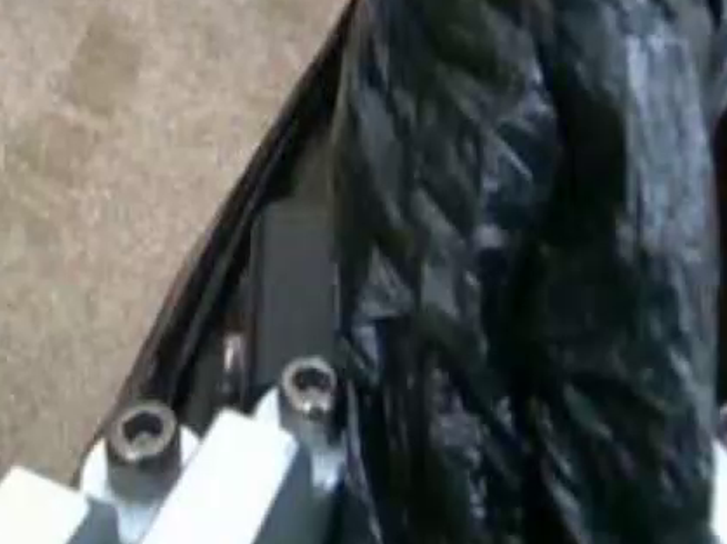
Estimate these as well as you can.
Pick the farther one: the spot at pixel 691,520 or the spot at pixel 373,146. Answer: spot at pixel 373,146
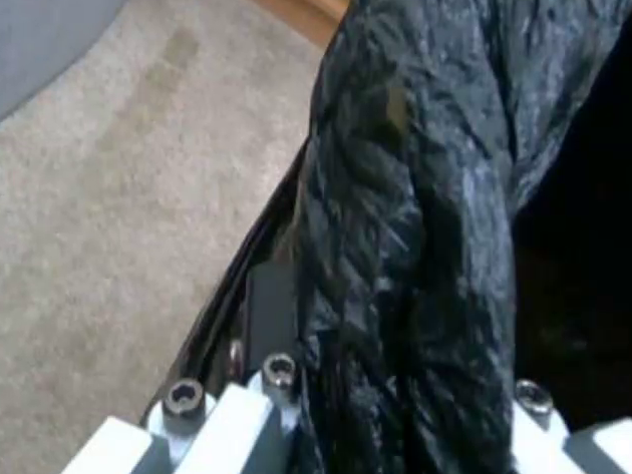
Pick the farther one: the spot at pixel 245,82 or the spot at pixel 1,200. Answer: spot at pixel 245,82
